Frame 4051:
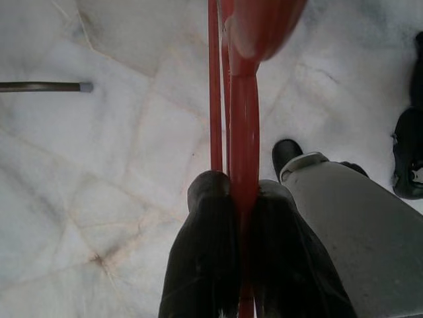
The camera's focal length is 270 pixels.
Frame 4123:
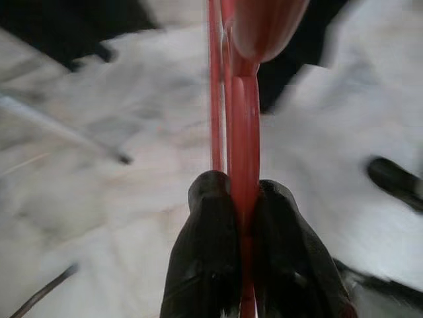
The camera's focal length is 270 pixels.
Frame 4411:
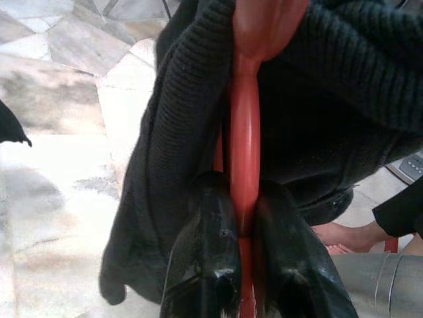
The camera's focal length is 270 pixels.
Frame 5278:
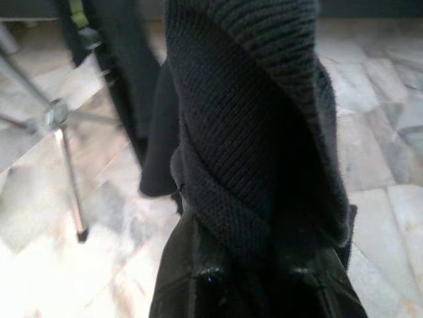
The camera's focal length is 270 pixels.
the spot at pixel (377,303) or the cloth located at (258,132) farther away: the spot at pixel (377,303)
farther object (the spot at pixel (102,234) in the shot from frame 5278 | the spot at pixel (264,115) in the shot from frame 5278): the spot at pixel (102,234) in the shot from frame 5278
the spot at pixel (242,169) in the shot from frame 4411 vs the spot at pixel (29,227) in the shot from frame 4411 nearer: the spot at pixel (242,169) in the shot from frame 4411
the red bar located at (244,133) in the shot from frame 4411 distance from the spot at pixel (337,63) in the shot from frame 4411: 1.1 in
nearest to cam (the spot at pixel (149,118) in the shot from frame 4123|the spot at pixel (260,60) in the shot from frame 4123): the spot at pixel (260,60) in the shot from frame 4123
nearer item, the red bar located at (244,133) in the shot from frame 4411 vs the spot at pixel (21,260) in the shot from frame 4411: the red bar located at (244,133) in the shot from frame 4411
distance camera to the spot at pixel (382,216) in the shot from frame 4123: 24.9 in
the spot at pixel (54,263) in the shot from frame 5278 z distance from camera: 30.1 in
